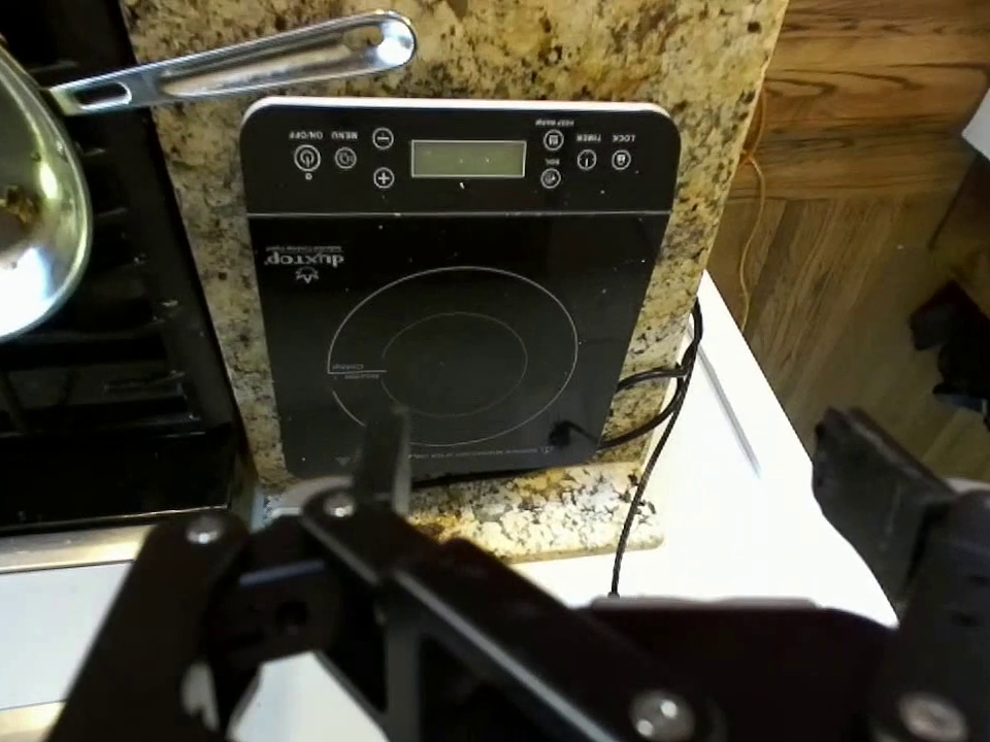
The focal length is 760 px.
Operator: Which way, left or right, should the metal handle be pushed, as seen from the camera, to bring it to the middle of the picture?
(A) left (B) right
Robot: B
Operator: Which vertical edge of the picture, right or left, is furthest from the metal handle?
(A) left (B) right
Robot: B
